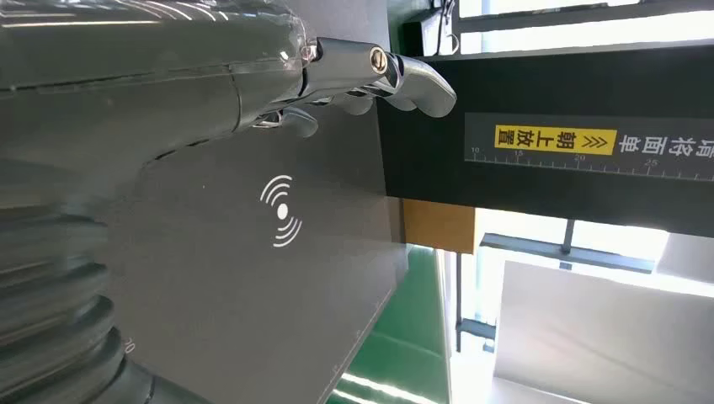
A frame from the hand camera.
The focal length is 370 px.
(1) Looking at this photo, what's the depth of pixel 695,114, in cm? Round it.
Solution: 25 cm.
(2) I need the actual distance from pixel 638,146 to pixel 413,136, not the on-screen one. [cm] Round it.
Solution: 18 cm.
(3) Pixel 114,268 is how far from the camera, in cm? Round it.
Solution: 15 cm.
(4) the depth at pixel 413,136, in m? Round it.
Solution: 0.37 m.
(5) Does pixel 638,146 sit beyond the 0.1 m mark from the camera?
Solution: Yes.
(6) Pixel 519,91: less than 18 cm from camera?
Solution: No.
